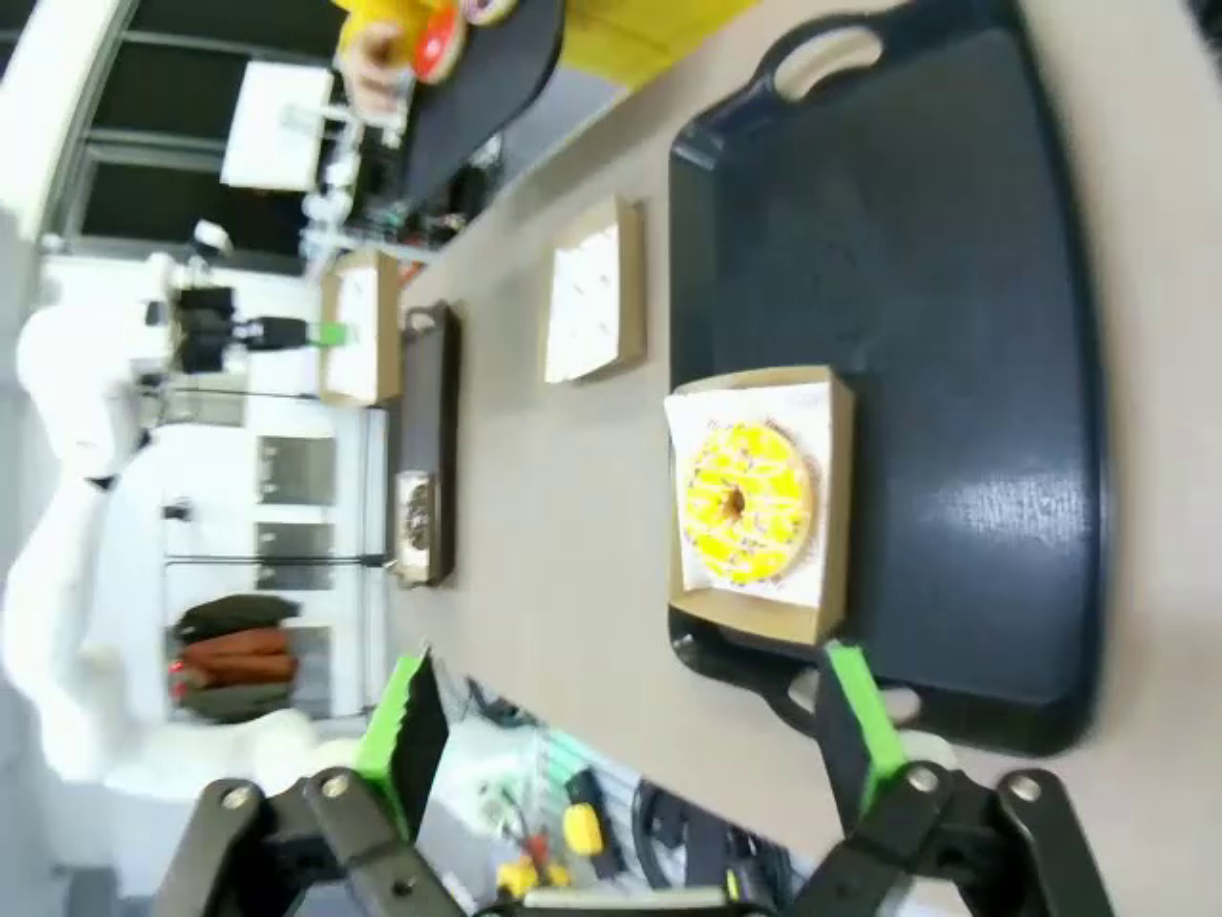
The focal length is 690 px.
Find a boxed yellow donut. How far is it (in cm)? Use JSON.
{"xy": [760, 438], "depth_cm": 38.2}
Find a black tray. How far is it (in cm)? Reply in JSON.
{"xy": [875, 228], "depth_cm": 35.4}
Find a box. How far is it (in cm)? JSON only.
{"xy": [363, 371], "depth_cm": 61.0}
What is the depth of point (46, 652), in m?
0.588
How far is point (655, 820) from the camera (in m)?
0.717
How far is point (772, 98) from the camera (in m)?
0.406
